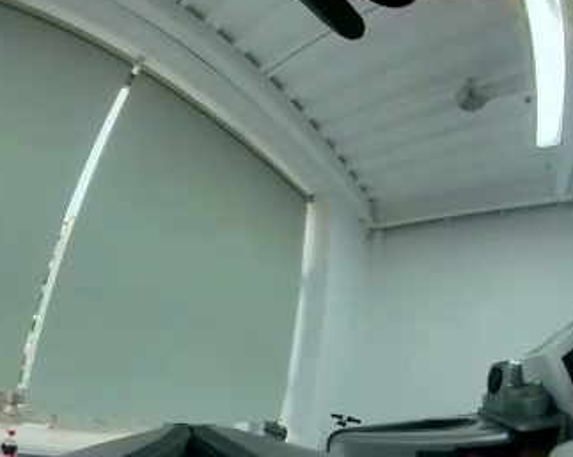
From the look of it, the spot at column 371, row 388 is 8.6 ft from the camera.
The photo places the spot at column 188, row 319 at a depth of 4.3 ft.
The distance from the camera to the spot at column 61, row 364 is 2.4 ft.
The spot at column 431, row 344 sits 8.6 ft from the camera.
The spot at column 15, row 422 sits 1.8 ft from the camera.
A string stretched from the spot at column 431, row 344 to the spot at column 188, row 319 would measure 8.3 ft.
